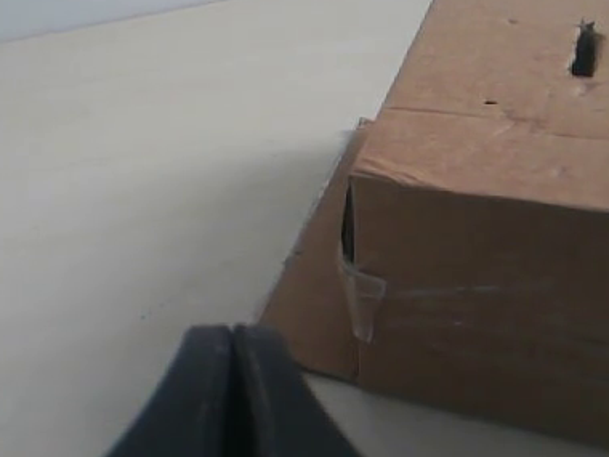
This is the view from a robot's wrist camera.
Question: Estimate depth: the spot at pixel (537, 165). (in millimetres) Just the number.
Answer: 255

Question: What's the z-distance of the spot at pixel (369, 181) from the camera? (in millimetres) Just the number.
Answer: 256

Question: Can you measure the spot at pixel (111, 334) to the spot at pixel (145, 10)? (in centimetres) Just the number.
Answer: 36.7

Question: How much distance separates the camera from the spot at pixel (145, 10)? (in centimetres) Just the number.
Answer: 65.2

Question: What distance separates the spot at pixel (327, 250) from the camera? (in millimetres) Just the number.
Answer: 403

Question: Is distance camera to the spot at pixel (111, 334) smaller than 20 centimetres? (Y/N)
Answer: N

